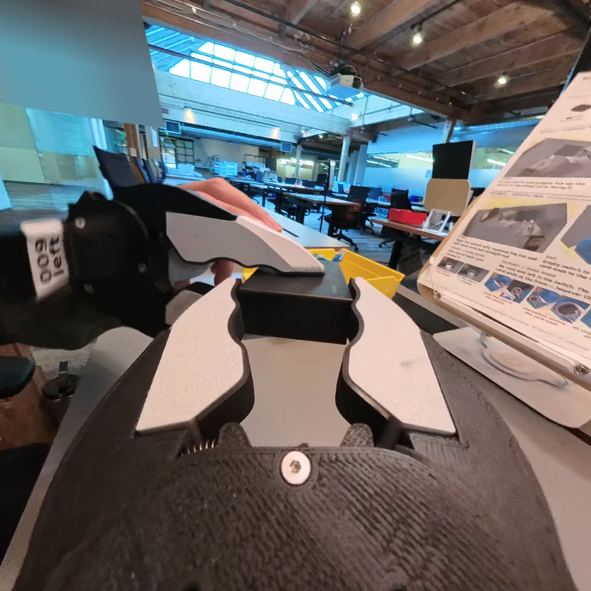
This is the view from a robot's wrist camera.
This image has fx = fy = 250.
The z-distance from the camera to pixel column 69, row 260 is 148 millimetres.
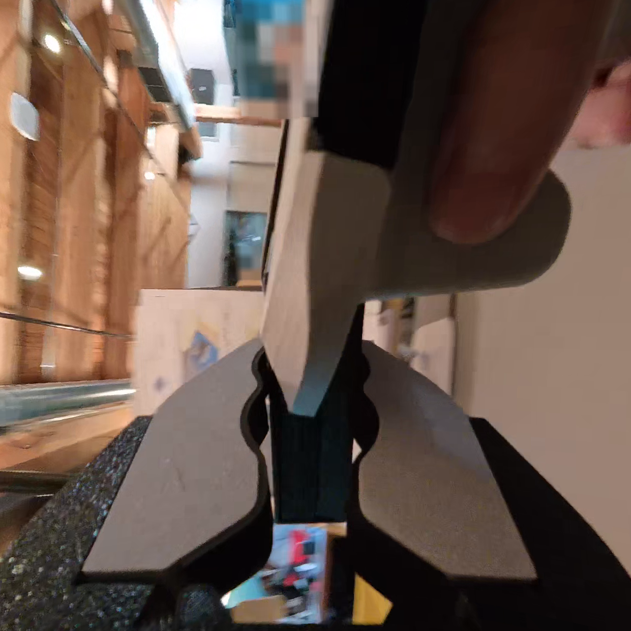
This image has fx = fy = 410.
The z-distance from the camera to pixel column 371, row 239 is 74 millimetres.
